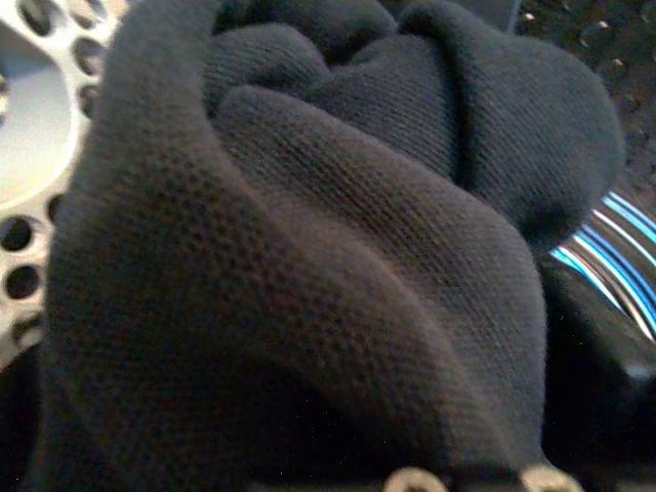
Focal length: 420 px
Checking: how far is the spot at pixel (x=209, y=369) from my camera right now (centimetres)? The distance between the camera and the spot at pixel (x=209, y=369) comes out to 5.6 cm.
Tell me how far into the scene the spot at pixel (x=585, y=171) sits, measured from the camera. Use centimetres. The distance between the camera and the spot at pixel (x=585, y=171) comes out to 6.8 cm.
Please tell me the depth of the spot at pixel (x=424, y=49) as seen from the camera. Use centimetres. The distance from the camera to the spot at pixel (x=424, y=49) is 6.6 cm.
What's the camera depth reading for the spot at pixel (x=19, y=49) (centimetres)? The range from the camera to the spot at pixel (x=19, y=49) is 5.7 cm.
